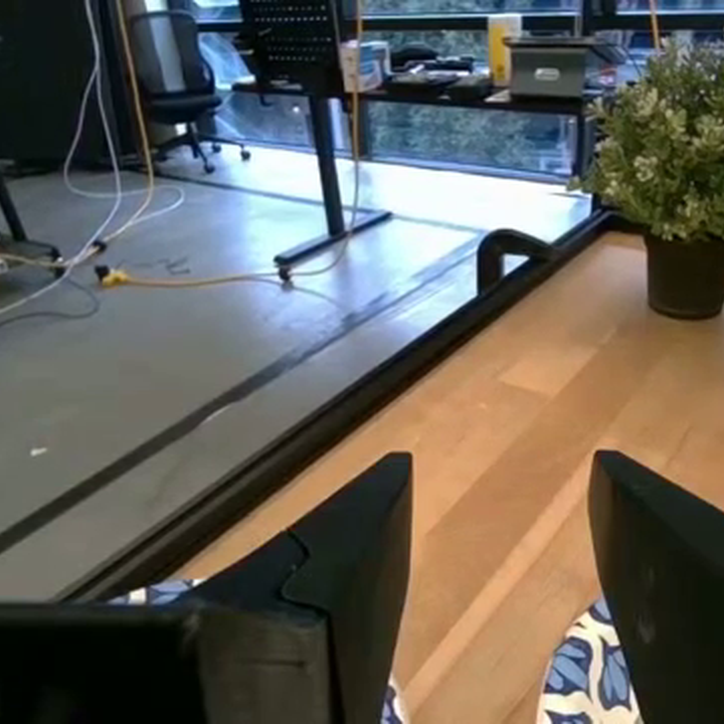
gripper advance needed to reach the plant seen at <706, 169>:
39.9 cm.
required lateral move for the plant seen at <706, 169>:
Right.
